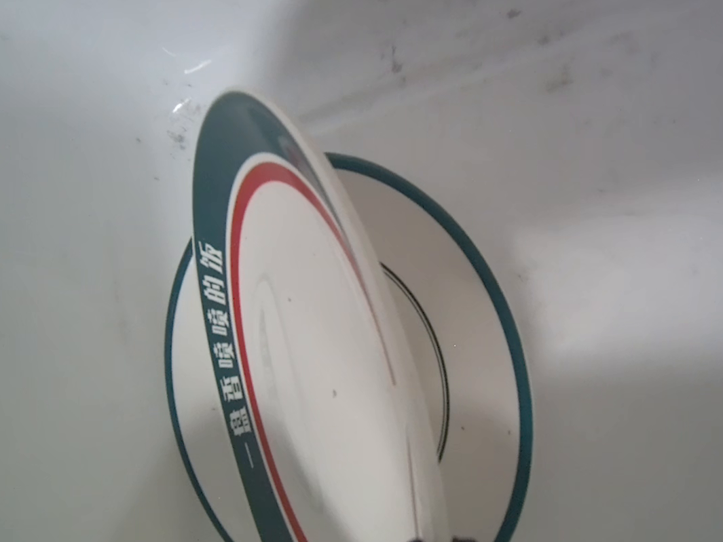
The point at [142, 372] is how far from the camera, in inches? It's 9.3 in away.
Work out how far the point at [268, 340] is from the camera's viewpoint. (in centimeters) The camera is 17.6 cm from the point at [268, 340].
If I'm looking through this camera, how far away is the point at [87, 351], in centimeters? It's roughly 22.1 cm from the lens.
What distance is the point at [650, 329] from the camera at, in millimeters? Around 132 mm.
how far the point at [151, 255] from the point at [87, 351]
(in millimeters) I get 50 mm.
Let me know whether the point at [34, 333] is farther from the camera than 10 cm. yes
